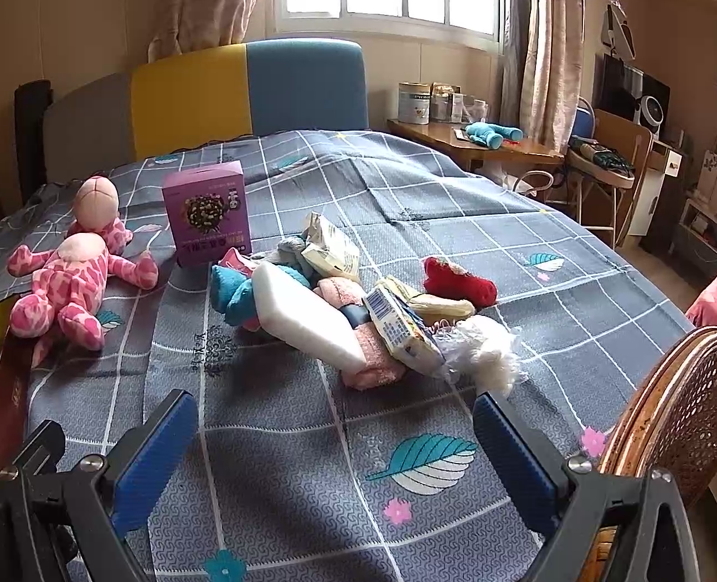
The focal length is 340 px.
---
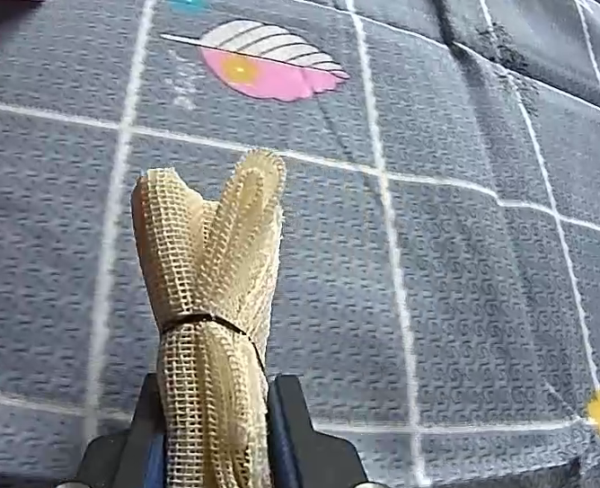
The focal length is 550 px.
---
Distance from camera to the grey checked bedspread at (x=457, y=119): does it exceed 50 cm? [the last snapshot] no
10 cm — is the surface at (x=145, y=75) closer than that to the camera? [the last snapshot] no
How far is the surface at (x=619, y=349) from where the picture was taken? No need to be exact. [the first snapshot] Somewhere near 31 cm.
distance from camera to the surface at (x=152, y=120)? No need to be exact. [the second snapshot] I'd say 20 cm.
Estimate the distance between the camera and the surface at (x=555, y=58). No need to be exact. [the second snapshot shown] The surface at (x=555, y=58) sits about 34 cm away.
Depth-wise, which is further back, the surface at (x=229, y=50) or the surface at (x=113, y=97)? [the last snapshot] The surface at (x=229, y=50) is deeper.
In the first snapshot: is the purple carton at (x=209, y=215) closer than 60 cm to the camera yes
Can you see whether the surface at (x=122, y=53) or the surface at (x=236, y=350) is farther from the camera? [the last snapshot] The surface at (x=122, y=53) is farther.
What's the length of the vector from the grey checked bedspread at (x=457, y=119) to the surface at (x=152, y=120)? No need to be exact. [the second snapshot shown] About 15 cm, straight-line.
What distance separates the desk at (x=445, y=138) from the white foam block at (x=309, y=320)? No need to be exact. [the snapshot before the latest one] About 98 cm, straight-line.
